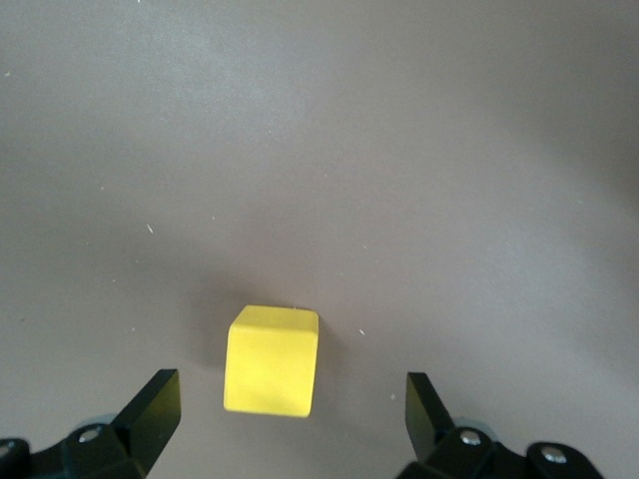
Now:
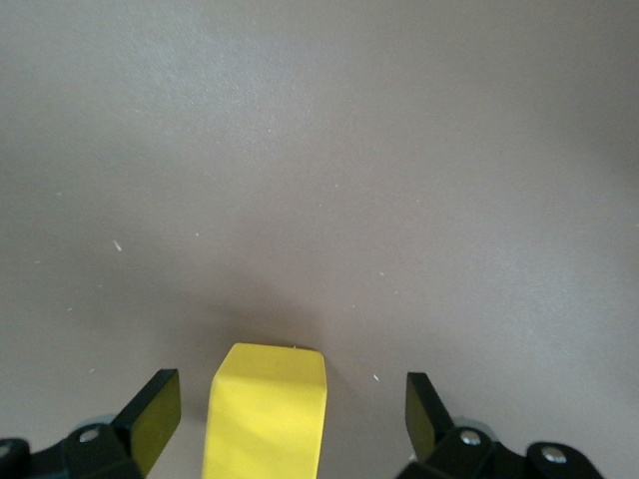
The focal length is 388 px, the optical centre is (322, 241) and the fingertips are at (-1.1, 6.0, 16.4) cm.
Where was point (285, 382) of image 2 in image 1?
[285, 329]
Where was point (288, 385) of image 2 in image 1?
[287, 331]
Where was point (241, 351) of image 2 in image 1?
[251, 310]
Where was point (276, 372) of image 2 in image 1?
[278, 323]
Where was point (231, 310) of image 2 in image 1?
[242, 279]
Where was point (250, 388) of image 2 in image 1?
[258, 333]
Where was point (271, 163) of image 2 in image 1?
[271, 158]
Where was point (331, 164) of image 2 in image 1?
[321, 157]
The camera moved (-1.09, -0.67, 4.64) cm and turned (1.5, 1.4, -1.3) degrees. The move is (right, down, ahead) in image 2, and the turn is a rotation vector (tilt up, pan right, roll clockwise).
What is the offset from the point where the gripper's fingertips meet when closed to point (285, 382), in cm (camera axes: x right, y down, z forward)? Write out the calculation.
In image 1: (285, 329)
Lens distortion: small
Corrected for the turn = (285, 329) rotated by (-1.5, -1.4, 1.3) degrees = (273, 339)
Parallax in y = 339 − 382 = -43 px
Pixels from centre = 339 − 241 = 98 px
Depth = (focal length × move down − pixels from centre × move ahead) ÷ parallax = (388 × (-0.67) − 98 × 4.64) ÷ (-43) = (-259.96 − 454.72) ÷ (-43) = -714.68 ÷ (-43) = 16.6 cm
Right of the camera = (x − centre x) × depth ÷ focal length = (285 − 322) × 16.6 ÷ 388 = -1.6 cm
Down from the camera = (y − centre y) × depth ÷ focal length = (382 − 241) × 16.6 ÷ 388 = 6.0 cm
From the fingertips = (right, down, depth) − fingertips = (-1.6, 6.0, 16.6) − (-1.1, 6.0, 16.4) = (-0.5, 0.0, 0.2) cm
Would closing now pinch that exact spot? yes
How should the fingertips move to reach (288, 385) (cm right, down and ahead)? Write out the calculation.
In image 1: (287, 331)
Lens distortion: small
Corrected for the turn = (287, 331) rotated by (-1.5, -1.4, 1.3) degrees = (275, 341)
Parallax in y = 341 − 385 = -44 px
Pixels from centre = 341 − 241 = 100 px
Depth = (focal length × move down − pixels from centre × move ahead) ÷ parallax = (388 × (-0.67) − 100 × 4.64) ÷ (-44) = (-259.96 − 464) ÷ (-44) = -723.96 ÷ (-44) = 16.5 cm
Right of the camera = (x − centre x) × depth ÷ focal length = (288 − 322) × 16.5 ÷ 388 = -1.4 cm
Down from the camera = (y − centre y) × depth ÷ focal length = (385 − 241) × 16.5 ÷ 388 = 6.1 cm
From the fingertips = (right, down, depth) − fingertips = (-1.4, 6.1, 16.5) − (-1.1, 6.0, 16.4) = (-0.3, 0.1, 0.1) cm
Would closing now pinch that exact spot? yes
